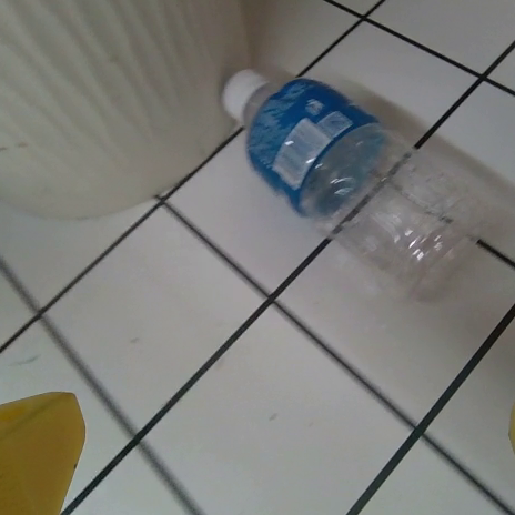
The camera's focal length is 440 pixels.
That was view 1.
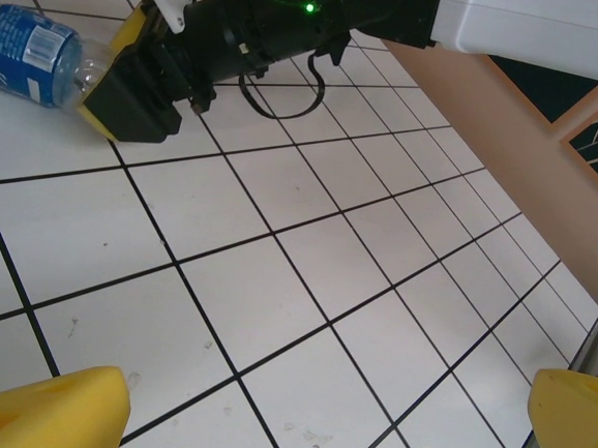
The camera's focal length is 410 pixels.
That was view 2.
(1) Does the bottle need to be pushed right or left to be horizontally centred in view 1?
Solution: left
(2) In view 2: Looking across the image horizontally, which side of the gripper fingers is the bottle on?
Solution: left
